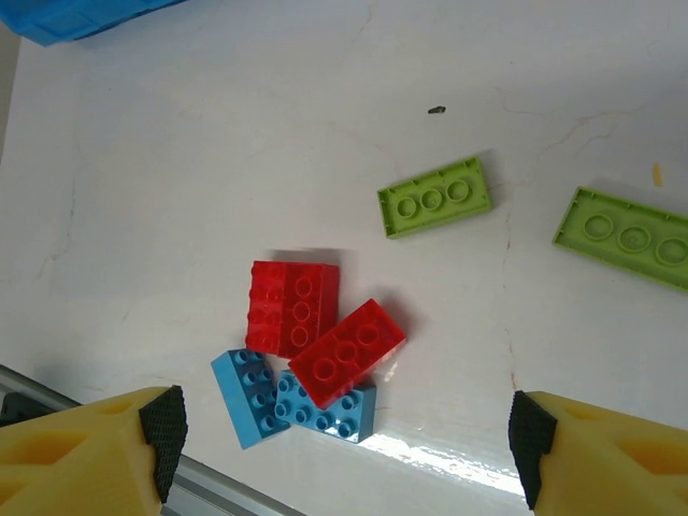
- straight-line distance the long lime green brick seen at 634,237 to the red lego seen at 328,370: 173 millimeters.
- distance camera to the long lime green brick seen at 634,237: 201 millimeters.
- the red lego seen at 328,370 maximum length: 65 millimeters.
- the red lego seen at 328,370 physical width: 34 millimeters.
